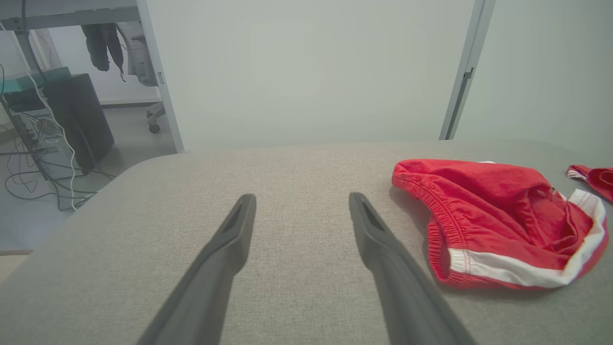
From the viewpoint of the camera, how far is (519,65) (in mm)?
786

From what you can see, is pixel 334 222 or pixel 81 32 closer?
pixel 334 222

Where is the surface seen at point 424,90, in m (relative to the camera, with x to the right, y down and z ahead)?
(0.407, -0.327, 0.811)

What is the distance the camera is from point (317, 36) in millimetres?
704

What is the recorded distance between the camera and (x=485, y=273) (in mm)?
213

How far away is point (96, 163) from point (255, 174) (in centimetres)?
151.1

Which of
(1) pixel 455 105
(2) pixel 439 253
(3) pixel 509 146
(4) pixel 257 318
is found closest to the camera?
(4) pixel 257 318

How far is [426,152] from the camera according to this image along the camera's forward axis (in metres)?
0.49

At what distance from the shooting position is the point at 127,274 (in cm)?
24.7

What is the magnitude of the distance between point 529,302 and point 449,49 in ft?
2.62

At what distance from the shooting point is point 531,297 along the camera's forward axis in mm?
227

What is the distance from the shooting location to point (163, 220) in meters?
0.31

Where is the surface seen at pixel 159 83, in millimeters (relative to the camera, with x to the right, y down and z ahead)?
(-477, -326, 743)

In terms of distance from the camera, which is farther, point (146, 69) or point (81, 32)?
point (81, 32)

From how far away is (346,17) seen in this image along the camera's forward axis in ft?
2.24

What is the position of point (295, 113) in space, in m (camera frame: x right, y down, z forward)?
(-0.040, -0.248, 0.820)

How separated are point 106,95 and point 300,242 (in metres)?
3.36

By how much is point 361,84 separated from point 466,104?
40.7 cm

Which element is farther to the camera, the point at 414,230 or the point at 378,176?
the point at 378,176

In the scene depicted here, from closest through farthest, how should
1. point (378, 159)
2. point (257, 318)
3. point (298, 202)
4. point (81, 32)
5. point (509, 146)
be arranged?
point (257, 318)
point (298, 202)
point (378, 159)
point (509, 146)
point (81, 32)

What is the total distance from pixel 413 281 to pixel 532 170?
1.059ft

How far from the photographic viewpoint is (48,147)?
1.09 m

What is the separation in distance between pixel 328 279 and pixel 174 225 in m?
0.21
